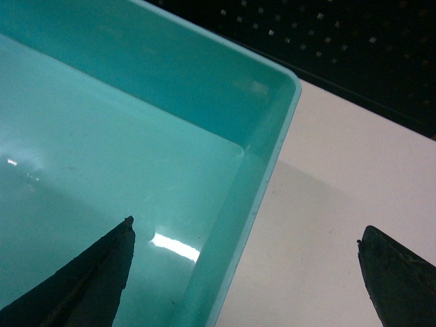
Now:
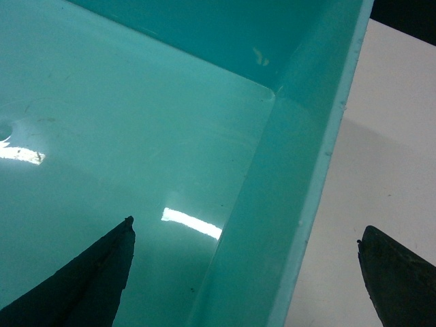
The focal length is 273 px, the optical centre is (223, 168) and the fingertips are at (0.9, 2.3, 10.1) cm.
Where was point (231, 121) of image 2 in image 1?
[210, 172]
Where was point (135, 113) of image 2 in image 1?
[136, 164]
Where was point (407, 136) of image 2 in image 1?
[346, 184]
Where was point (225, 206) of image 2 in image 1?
[202, 238]
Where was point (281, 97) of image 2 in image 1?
[248, 153]
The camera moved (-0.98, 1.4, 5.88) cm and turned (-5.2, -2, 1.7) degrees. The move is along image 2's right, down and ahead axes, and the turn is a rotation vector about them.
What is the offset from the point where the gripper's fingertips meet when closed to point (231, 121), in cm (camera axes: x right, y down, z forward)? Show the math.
In image 1: (210, 172)
Lens distortion: small
With the camera's turn undone = (210, 172) rotated by (5.2, 2, -1.7) degrees = (219, 147)
Shift in y = 147 - 121 = 26 px
Pixels from centre = 147 - 168 = -21 px
Depth = (focal length * move down - pixels from centre * move ahead) / shift = (273 * 1.4 - (-21) * 5.88) / 26 = (382.2 - (-123.48)) / 26 = 505.68 / 26 = 19.4 cm
Right of the camera = (x - centre x) * depth / focal length = (231 - 223) * 19.4 / 273 = 0.6 cm
Down from the camera = (y - centre y) * depth / focal length = (121 - 168) * 19.4 / 273 = -3.3 cm
Offset = (right, down, depth) - fingertips = (0.6, -3.3, 19.4) - (0.9, 2.3, 10.1) = (-0.3, -5.6, 9.3) cm
If I closed now, would that point be between the fingertips? no
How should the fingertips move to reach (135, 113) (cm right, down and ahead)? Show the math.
In image 1: (136, 164)
Lens distortion: small
With the camera's turn undone = (136, 164) rotated by (5.2, 2, -1.7) degrees = (146, 142)
Shift in y = 142 - 113 = 29 px
Pixels from centre = 142 - 168 = -26 px
Depth = (focal length * move down - pixels from centre * move ahead) / shift = (273 * 1.4 - (-26) * 5.88) / 29 = (382.2 - (-152.88)) / 29 = 535.08 / 29 = 18.5 cm
Right of the camera = (x - centre x) * depth / focal length = (135 - 223) * 18.5 / 273 = -6.0 cm
Down from the camera = (y - centre y) * depth / focal length = (113 - 168) * 18.5 / 273 = -3.7 cm
Offset = (right, down, depth) - fingertips = (-6.0, -3.7, 18.5) - (0.9, 2.3, 10.1) = (-6.9, -6.0, 8.4) cm
If I closed now, would that point be between the fingertips? no
